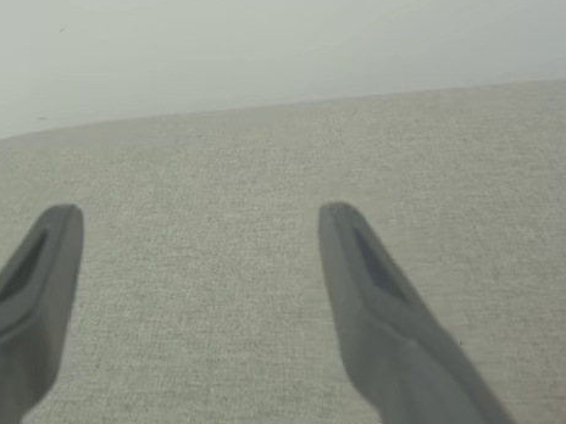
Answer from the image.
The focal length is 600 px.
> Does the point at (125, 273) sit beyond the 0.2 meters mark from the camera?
Yes.
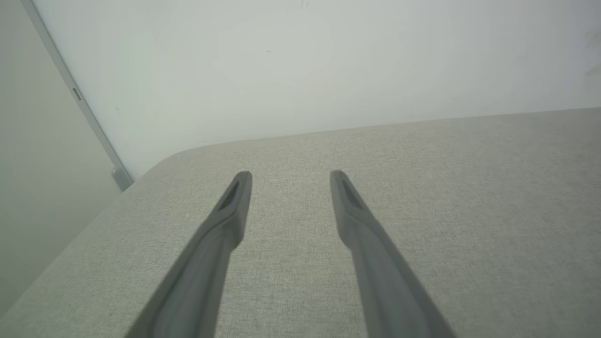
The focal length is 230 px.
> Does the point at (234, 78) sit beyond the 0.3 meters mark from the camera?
Yes.
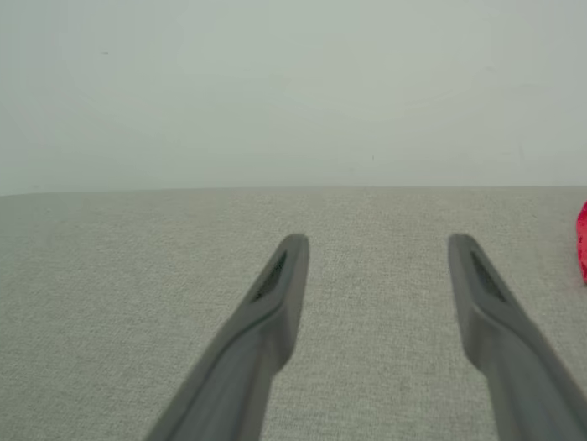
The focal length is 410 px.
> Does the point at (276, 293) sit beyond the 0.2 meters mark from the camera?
No.
